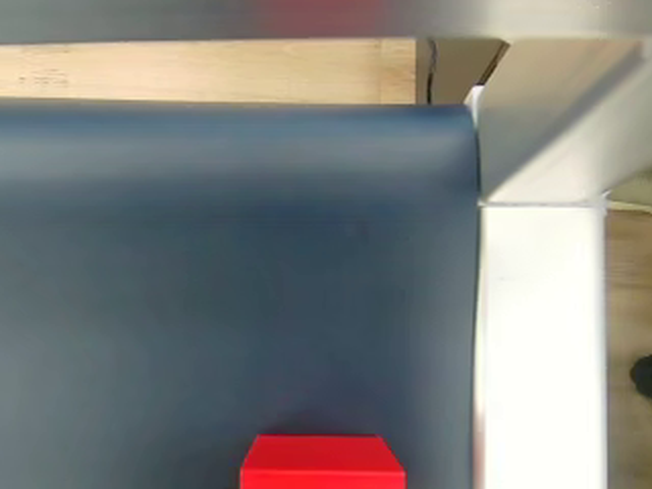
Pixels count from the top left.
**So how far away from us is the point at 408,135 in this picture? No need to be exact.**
~0.14 meters.

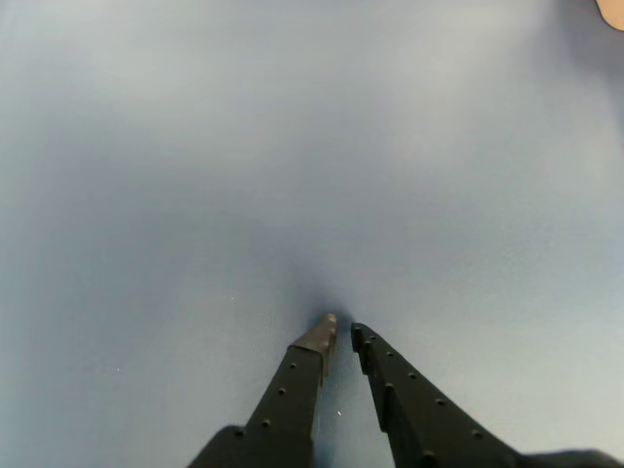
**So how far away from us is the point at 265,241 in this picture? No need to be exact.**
~0.12 meters.

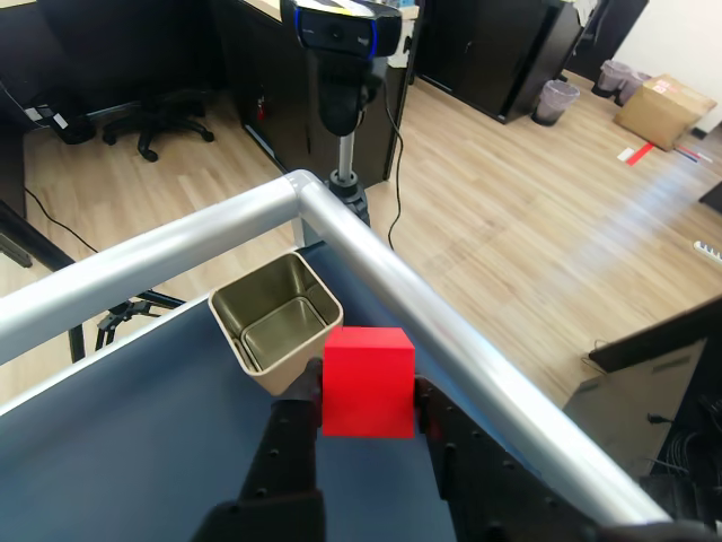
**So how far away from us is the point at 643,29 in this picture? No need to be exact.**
~1.71 meters.

